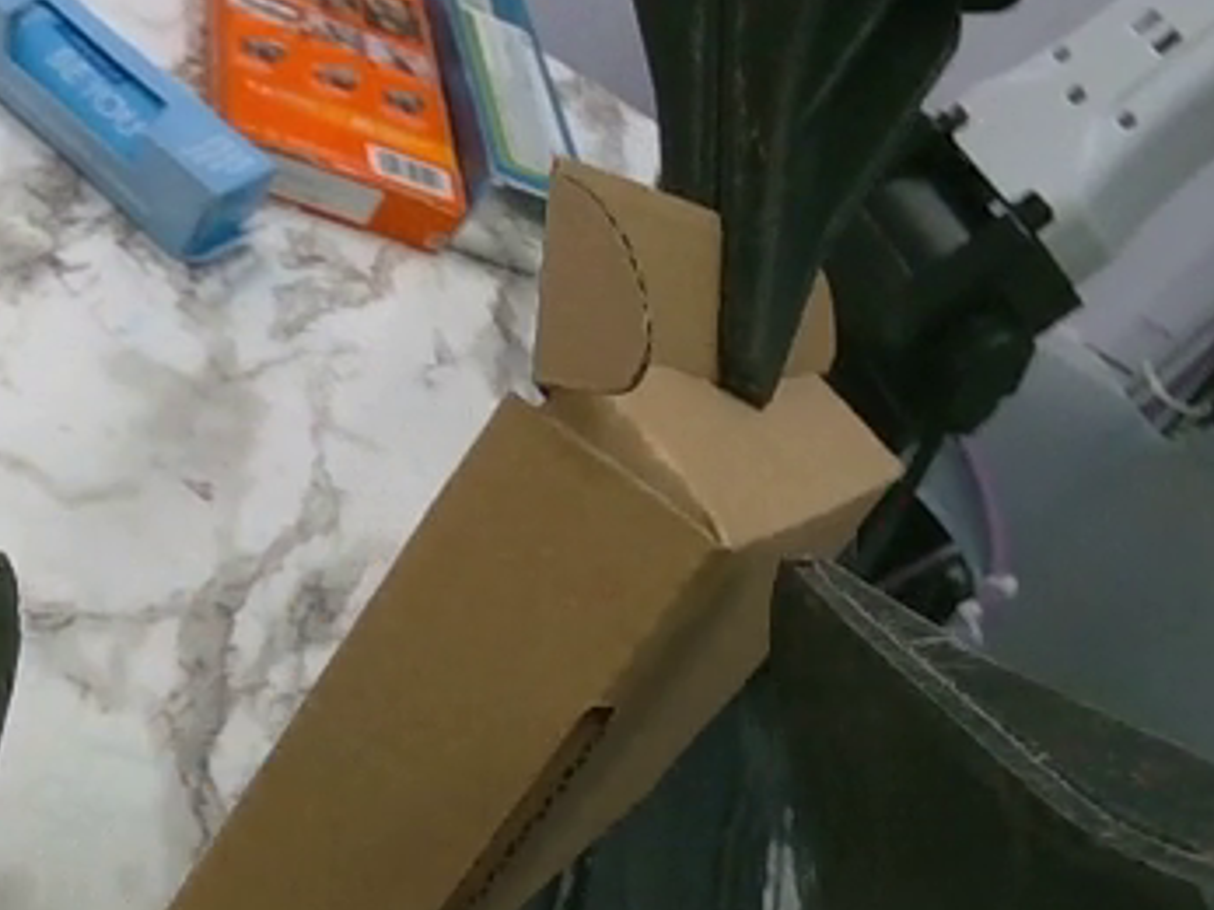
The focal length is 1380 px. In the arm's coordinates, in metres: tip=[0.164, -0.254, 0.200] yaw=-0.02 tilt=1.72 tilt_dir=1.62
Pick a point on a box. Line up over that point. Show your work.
Box: at (572, 610)
Going straight down, the gripper lands at: (388, 588)
Error right in the image: about 0.013 m
Error up in the image: about -0.009 m
Image right, in the arm's axes = (cos(yaw), sin(yaw)) = (cos(-0.02), sin(-0.02)) = (1.000, -0.020)
Image up, in the arm's axes = (-sin(yaw), cos(yaw)) = (0.020, 1.000)
Move = error right * image right + error up * image up = 0.013 * (1.000, -0.020) + (-0.009) * (0.020, 1.000) = (0.013, -0.009) m
Goal = tip + move = (0.164, -0.254) + (0.013, -0.009) = (0.177, -0.263) m
Length of the move = sqrt(0.013^2 + (-0.009)^2) = 0.016 m
Lined up before moving (within 0.02 m)? 0.016 < 0.02, so yes
